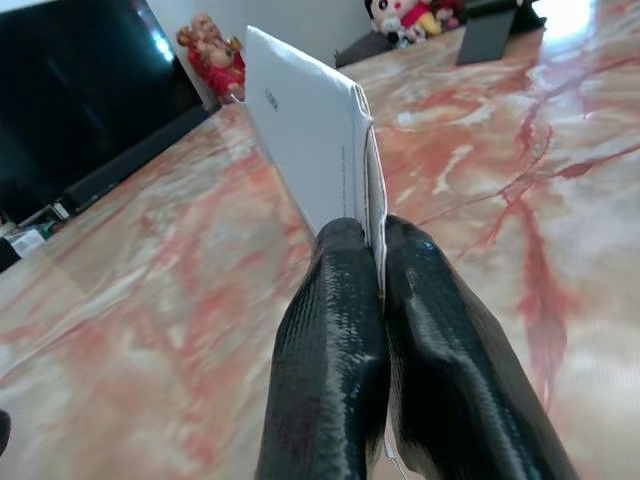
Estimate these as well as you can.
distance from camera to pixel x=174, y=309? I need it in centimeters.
About 32.7 cm.
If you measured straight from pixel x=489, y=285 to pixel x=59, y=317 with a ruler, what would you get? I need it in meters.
About 0.399 m.
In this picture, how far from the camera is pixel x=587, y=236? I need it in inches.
About 8.6 in.
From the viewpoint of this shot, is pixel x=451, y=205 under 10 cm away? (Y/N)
N.
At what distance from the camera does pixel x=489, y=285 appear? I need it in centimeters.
About 21.7 cm.
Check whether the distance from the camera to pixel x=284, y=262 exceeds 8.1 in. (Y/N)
Y.
